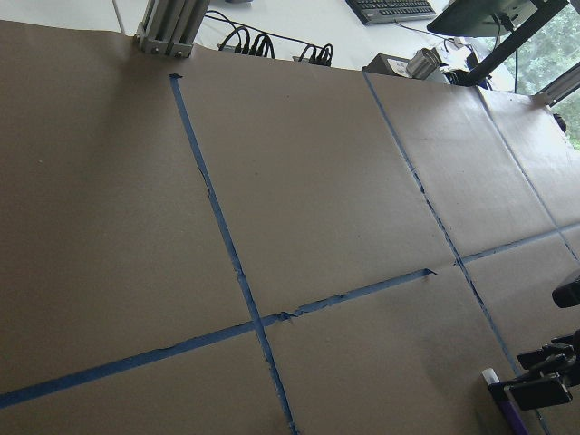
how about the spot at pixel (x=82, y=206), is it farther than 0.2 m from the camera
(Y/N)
Y.
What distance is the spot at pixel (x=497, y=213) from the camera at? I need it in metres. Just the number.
0.830
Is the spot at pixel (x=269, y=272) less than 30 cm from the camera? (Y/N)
N.
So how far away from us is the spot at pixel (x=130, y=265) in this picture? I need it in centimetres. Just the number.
41.3
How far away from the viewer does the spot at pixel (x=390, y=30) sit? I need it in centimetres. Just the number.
120.6
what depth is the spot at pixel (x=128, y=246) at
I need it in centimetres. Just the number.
42.1
